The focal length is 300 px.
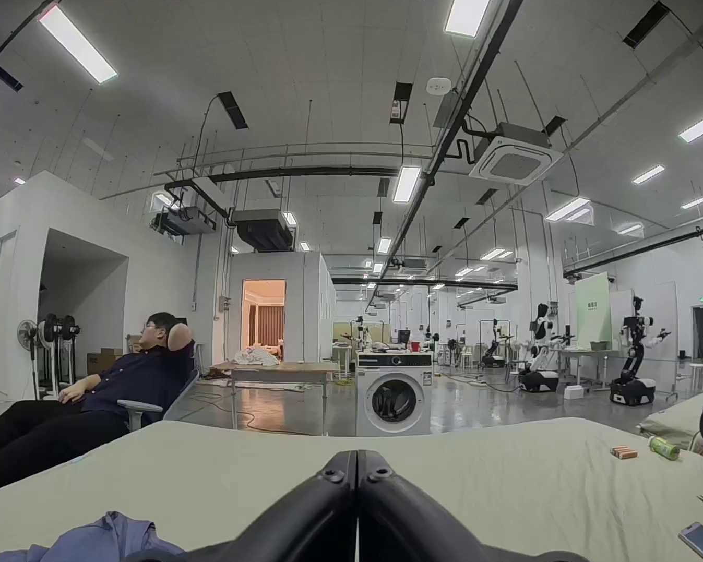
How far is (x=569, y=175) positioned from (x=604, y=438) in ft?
27.679

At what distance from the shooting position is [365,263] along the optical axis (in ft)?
30.111

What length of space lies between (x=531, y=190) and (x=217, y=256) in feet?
27.594

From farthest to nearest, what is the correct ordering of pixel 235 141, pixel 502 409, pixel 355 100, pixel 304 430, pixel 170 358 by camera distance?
pixel 235 141 → pixel 355 100 → pixel 502 409 → pixel 304 430 → pixel 170 358

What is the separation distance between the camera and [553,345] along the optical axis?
4396 mm

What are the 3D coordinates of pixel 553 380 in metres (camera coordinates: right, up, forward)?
(3.498, -1.587, 4.102)

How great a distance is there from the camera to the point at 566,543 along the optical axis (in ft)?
0.975

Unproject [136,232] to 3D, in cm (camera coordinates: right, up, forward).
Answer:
(-419.6, 110.2, 482.4)

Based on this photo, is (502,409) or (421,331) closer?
(502,409)

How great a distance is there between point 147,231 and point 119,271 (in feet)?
3.447

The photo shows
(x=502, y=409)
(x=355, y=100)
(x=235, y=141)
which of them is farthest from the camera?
(x=235, y=141)

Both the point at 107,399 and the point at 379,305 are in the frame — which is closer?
the point at 107,399

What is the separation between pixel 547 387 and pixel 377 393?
3.899 m

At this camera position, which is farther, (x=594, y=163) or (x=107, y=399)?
(x=594, y=163)

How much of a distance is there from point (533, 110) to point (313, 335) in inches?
276.62

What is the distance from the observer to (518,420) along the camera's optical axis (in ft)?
9.437

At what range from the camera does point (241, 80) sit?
440.6cm

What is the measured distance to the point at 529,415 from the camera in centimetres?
299.6

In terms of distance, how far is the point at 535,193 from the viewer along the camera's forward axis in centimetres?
710.3

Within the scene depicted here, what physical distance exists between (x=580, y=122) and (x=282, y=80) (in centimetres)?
593.9

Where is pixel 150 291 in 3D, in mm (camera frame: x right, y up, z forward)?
(-4114, -81, 5192)

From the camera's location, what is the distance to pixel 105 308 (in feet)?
14.375

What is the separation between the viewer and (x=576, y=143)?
12.473ft
